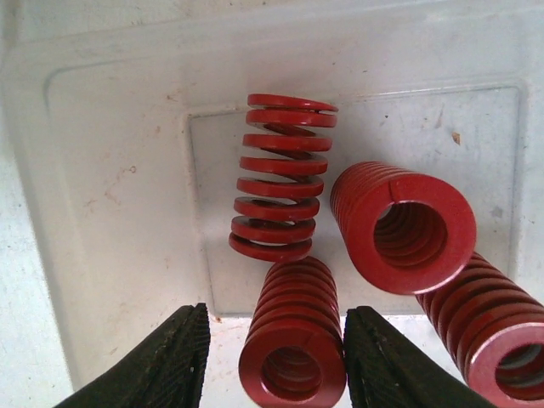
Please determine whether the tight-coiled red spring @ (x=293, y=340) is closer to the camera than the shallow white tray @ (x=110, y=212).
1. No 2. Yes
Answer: 2.
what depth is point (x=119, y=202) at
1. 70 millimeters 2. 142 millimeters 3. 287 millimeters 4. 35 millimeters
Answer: 2.
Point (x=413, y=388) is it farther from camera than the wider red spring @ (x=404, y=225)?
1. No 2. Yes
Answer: 1.
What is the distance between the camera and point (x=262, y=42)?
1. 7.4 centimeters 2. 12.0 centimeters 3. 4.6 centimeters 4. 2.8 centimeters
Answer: 2.
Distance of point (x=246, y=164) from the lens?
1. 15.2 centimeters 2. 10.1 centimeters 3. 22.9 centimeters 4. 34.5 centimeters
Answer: 2.
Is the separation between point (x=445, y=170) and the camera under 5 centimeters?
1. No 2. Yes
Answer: 1.
